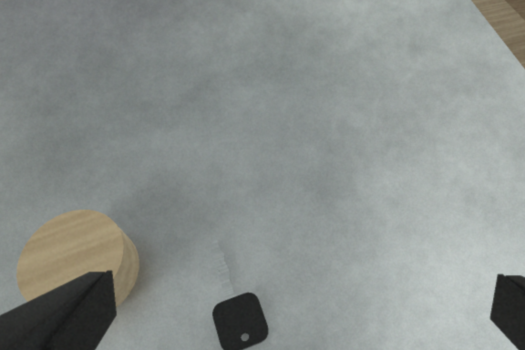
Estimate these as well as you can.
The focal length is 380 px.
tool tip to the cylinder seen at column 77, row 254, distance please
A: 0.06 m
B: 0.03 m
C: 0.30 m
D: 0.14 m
D
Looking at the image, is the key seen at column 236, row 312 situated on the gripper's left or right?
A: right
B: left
B
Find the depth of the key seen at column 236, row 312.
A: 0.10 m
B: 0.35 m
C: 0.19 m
C
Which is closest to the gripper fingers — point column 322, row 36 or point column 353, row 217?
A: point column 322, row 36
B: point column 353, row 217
B
